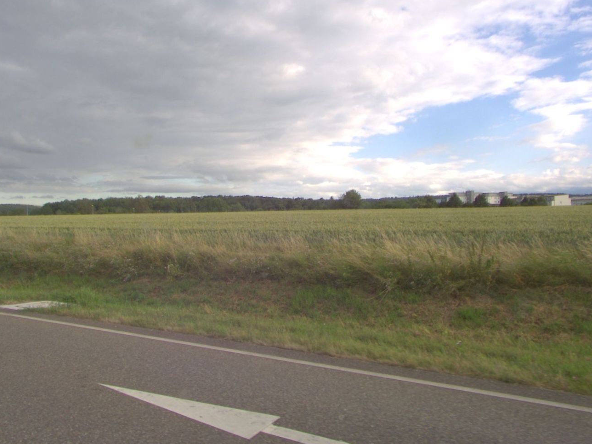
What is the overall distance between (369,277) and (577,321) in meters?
3.73

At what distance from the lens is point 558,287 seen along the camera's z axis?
28.5 ft

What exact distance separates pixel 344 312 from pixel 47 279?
10225 millimetres

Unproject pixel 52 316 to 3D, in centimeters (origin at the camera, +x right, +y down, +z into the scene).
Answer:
(-450, 169, 783)

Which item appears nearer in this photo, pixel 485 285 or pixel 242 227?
pixel 485 285

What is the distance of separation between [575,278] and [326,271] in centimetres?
472

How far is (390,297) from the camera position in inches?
371

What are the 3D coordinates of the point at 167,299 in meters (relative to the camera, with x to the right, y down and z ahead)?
(-3.31, 1.91, 11.17)

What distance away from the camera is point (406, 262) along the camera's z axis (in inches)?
389

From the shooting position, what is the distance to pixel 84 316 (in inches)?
312

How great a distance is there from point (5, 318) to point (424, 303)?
312 inches

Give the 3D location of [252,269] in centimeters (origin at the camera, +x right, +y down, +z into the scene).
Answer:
(-111, 117, 1126)

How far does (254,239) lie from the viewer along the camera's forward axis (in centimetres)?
1762

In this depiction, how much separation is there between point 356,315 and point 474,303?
7.19 feet

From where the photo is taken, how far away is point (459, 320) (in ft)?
27.5

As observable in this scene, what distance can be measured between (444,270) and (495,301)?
1153 millimetres

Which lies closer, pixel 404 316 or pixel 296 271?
pixel 404 316

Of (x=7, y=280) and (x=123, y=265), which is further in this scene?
(x=7, y=280)

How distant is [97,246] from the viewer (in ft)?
47.6

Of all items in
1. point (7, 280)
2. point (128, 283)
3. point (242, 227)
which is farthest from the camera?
point (242, 227)

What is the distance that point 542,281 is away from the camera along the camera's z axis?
8.87m

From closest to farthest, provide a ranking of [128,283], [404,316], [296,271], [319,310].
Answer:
1. [404,316]
2. [319,310]
3. [296,271]
4. [128,283]

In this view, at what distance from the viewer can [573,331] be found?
7.69 m
